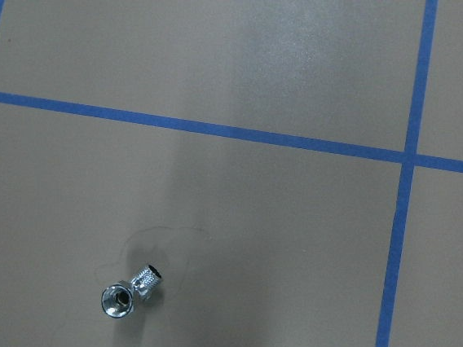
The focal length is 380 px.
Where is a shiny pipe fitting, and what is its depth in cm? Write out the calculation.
Pixel: (117, 296)
Edges: (102, 309), (161, 277)
Span in the image = √((161 - 102)² + (309 - 277)²) = 67 px
Physical span ≈ 4.9 cm
Distance = focal length · physical span / span in the image = 380 · 4.9 / 67 = 27.8 cm
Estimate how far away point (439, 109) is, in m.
0.318
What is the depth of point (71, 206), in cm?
34.3
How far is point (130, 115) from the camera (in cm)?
34.5
